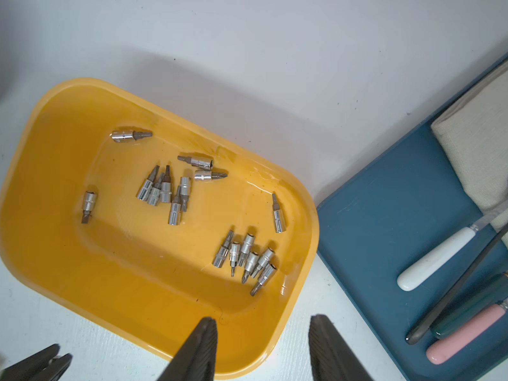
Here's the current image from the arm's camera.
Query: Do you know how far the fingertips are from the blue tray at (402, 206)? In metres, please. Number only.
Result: 0.211
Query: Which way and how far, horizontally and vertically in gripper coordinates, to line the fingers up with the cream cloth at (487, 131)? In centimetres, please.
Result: right 22.2; up 5.1
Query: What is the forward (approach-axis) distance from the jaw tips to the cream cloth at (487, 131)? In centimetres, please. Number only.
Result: 14.4
